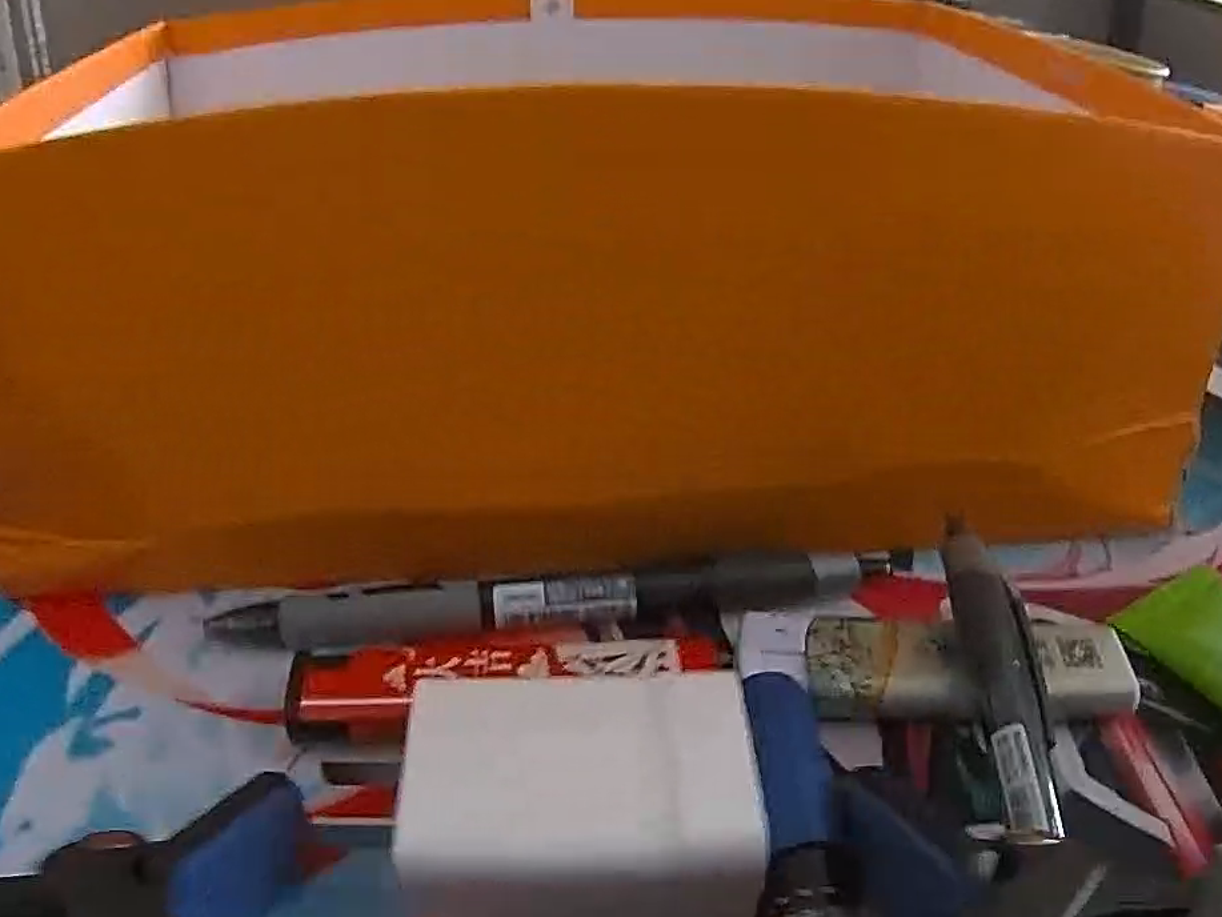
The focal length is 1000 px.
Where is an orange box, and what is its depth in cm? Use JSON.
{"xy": [613, 273], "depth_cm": 16.8}
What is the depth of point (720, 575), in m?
0.20
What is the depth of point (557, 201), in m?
0.16
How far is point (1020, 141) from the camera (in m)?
0.16
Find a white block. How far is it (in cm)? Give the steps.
Position in the image: (547, 803)
Endpoints: (396, 809), (761, 799)
Apparent size = sqrt((761 - 396)**2 + (809 - 799)**2) = 365 px
True size ~ 5.2 cm
Distance from the camera = focal length * true size / apparent size = 1000 * 5.2 / 365 = 14.2 cm
